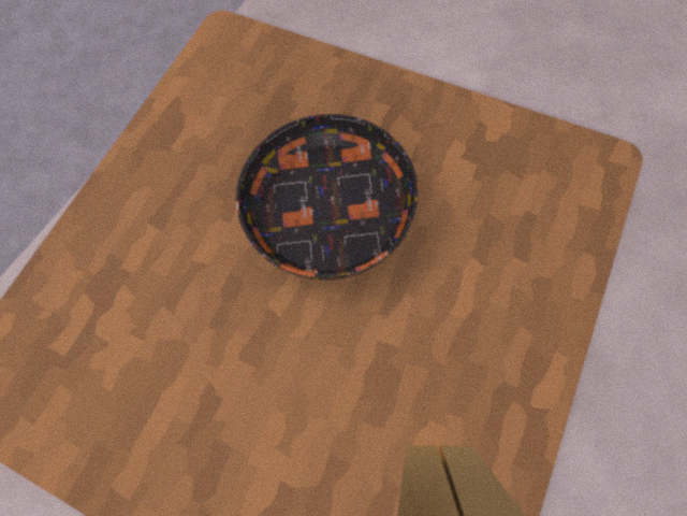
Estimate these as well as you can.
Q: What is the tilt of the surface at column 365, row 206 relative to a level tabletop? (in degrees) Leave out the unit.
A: 0
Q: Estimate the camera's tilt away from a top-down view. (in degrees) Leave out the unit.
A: 20
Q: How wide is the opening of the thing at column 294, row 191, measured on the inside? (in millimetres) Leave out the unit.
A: 127
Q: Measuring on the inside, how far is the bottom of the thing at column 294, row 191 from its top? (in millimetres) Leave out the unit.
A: 24
